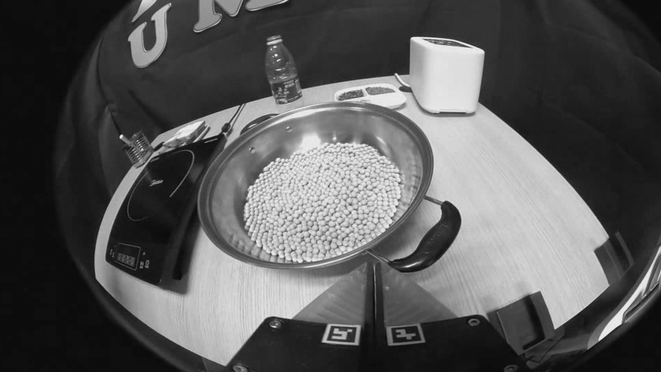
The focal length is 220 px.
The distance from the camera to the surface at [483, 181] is 22.9 centimetres.
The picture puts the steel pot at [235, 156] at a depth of 27.6 centimetres.
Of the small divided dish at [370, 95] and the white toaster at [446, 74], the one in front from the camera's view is the white toaster.
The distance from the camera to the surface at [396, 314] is 8.1 centimetres.
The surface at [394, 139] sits 25.2 centimetres from the camera.
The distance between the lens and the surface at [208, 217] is 19.5 centimetres.
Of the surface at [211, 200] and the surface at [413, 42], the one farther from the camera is the surface at [413, 42].
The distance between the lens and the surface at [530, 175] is 21.2 centimetres.
